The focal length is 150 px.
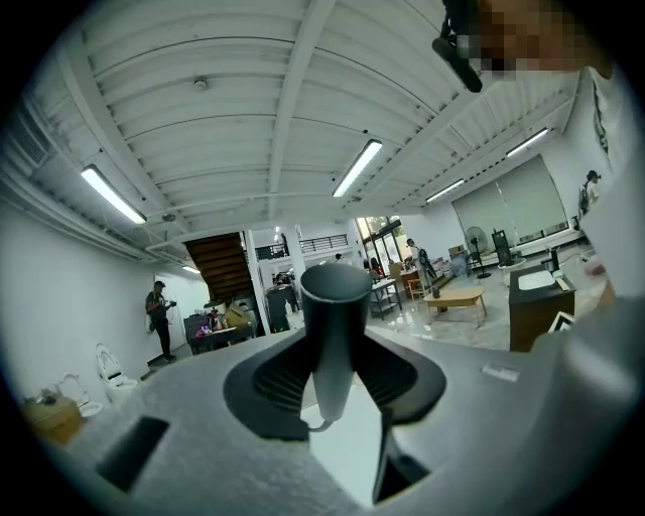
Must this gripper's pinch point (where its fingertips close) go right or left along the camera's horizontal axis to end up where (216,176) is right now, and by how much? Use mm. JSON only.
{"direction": "left", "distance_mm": 1519}

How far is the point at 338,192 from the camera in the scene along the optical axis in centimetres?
242.6

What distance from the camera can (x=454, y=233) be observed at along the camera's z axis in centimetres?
459.7

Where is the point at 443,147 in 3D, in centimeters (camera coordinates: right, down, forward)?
(212.5, -196.6, 200.9)

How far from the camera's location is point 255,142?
55.18 inches

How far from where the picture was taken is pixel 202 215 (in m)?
2.313

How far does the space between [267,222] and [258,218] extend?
20.4 cm

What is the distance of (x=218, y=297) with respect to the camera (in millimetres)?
3856

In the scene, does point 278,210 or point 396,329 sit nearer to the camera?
point 396,329

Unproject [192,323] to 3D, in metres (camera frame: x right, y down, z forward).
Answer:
(-2.395, 1.212, 2.065)

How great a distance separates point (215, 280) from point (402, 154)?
512.2cm

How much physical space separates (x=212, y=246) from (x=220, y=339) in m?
2.211

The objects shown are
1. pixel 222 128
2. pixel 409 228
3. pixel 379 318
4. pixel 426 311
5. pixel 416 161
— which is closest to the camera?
pixel 222 128

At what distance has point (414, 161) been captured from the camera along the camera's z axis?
2397 millimetres

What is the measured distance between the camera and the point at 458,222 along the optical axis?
4.381m

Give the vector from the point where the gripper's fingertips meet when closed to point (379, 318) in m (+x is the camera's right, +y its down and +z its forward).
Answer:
(1.229, 1.454, 3.231)

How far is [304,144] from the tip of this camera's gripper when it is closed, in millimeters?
2122

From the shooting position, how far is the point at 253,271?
2.952 m

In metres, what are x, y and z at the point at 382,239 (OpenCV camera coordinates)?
(2.194, -0.637, 5.811)

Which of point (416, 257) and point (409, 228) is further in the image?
point (409, 228)

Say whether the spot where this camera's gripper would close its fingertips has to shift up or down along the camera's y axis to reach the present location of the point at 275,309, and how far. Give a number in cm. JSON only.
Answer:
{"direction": "down", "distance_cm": 105.1}

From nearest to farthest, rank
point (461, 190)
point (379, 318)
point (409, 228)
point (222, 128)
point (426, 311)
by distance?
point (222, 128)
point (426, 311)
point (379, 318)
point (461, 190)
point (409, 228)

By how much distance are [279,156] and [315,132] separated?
0.514 metres

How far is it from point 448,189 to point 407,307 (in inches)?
128.19

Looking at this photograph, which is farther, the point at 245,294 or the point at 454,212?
the point at 454,212

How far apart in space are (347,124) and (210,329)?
373.8 cm

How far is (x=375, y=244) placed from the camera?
5944 mm
